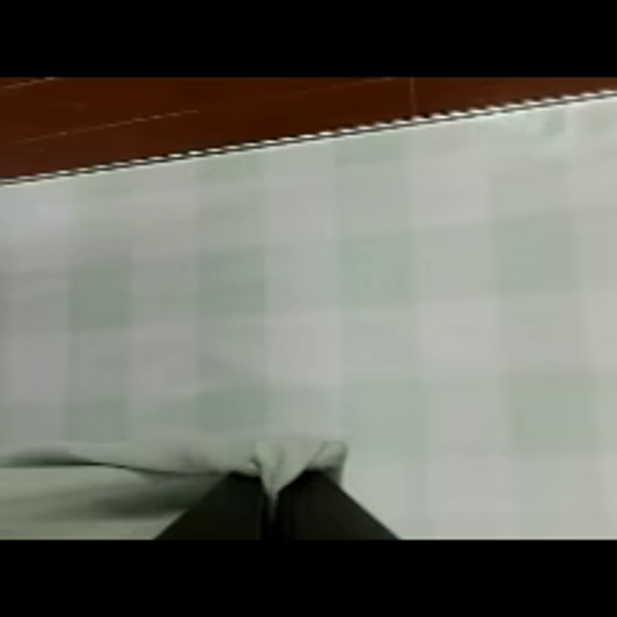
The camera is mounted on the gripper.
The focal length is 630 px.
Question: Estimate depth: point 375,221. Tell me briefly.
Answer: 34.1 cm, roughly.

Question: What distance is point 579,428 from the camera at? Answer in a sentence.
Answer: It's roughly 30.2 cm from the lens.

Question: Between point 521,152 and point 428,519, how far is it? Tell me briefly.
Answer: Close to 19.5 cm.

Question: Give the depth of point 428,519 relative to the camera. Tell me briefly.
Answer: 30.9 cm from the camera.

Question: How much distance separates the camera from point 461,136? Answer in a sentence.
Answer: I'd say 34.1 cm.

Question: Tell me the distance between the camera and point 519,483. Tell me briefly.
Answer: About 30.2 cm.

